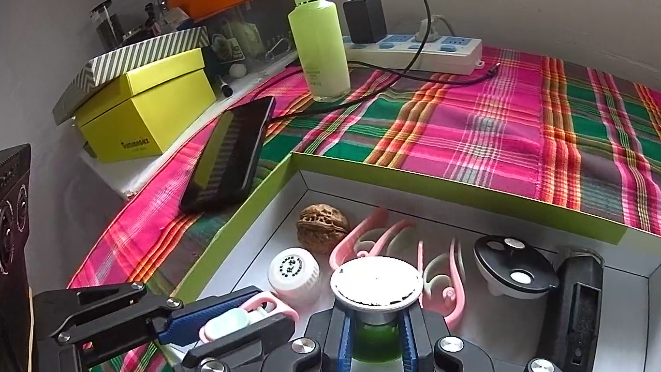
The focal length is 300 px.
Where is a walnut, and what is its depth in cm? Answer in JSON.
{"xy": [322, 226], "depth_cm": 15.8}
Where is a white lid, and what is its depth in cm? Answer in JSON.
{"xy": [292, 276], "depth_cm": 14.5}
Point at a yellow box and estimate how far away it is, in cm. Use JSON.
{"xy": [139, 114], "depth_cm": 28.3}
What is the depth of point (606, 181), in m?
0.17
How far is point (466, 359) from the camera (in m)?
0.07
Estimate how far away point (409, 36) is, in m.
0.36
